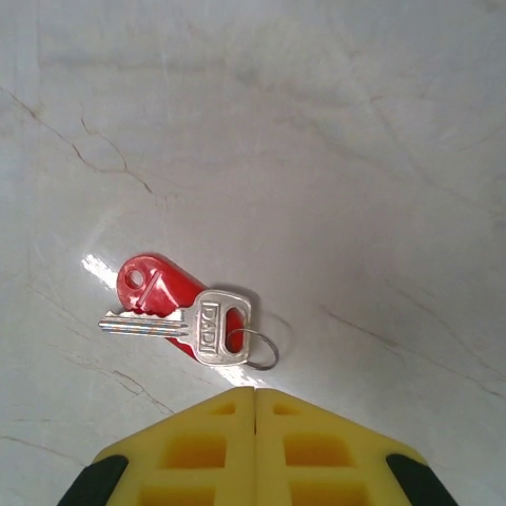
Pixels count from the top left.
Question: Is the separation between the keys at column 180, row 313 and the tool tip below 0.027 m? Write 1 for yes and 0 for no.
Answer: 0

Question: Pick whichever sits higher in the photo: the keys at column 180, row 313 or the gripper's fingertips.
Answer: the keys at column 180, row 313

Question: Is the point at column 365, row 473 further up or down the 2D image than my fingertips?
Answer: down

